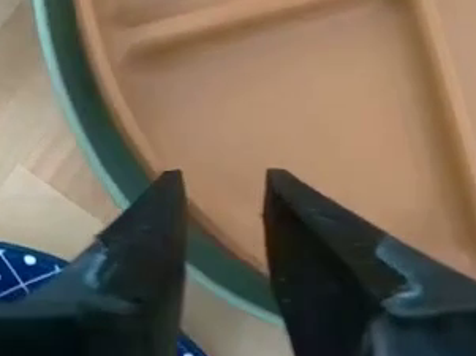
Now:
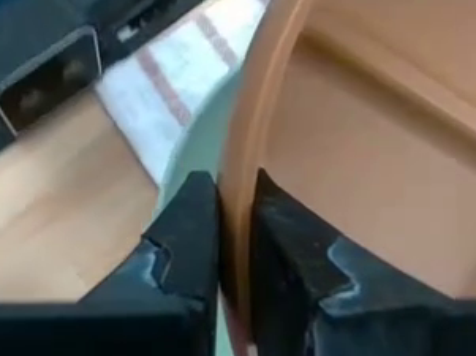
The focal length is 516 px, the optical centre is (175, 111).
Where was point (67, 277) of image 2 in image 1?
[19, 179]
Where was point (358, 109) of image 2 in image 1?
out of view
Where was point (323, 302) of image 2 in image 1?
on the gripper
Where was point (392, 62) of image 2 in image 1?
out of view
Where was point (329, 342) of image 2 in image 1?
on the gripper
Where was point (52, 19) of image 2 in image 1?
out of view
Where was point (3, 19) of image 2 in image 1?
out of view
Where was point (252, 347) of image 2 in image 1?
on the gripper
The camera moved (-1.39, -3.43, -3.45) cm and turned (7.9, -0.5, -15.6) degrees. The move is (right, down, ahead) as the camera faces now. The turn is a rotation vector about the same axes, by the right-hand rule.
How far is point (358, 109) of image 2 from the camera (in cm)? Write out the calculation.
In image 1: out of view, so can't triangulate
Depth by eye ≈ 12.0 cm
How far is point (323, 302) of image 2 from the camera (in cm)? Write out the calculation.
In image 1: it moves with the camera, so can't triangulate
Depth by eye ≈ 5.9 cm
